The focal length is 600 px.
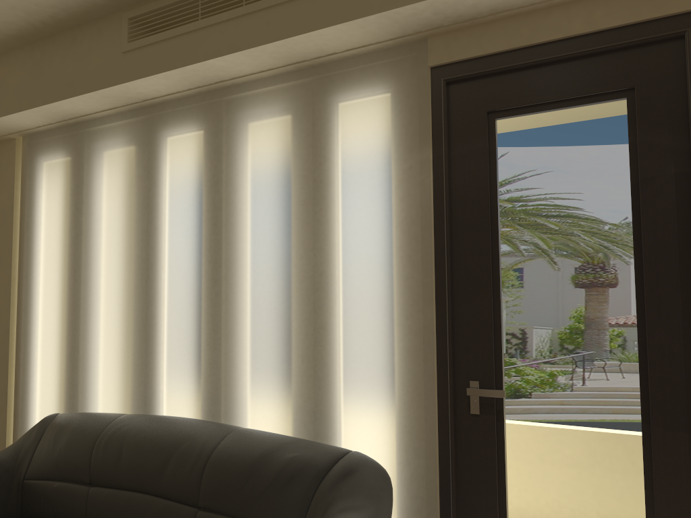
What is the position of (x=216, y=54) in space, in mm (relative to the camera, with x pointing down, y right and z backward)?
(-945, -598, -2771)

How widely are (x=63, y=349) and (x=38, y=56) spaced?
1726 mm

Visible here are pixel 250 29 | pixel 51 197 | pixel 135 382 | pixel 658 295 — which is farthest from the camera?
pixel 51 197

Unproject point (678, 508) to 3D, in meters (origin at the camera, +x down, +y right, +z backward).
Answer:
(0.85, 1.13, -2.03)

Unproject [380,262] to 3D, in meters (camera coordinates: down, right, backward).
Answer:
(0.02, 0.15, -2.60)

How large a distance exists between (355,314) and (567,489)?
3.55 ft

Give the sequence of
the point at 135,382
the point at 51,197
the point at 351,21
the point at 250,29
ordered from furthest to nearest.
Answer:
the point at 51,197 → the point at 135,382 → the point at 250,29 → the point at 351,21

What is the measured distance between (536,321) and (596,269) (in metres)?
0.30

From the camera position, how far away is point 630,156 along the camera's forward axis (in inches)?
86.2

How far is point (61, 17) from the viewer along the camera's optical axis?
10.5 ft

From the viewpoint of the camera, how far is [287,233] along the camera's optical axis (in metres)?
2.86

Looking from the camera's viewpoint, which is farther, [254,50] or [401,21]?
[254,50]

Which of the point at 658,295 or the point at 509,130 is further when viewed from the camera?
the point at 509,130

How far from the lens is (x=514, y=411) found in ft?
7.73

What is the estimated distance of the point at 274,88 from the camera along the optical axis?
9.67 ft

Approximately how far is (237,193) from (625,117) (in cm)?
178

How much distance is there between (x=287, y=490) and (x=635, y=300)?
148 cm

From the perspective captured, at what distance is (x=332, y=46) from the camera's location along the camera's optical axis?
105 inches

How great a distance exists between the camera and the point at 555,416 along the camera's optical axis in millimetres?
2279

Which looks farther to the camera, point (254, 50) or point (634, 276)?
point (254, 50)

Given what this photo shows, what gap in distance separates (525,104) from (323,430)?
1.64 metres

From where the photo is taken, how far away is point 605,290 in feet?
7.28

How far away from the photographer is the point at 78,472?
284cm
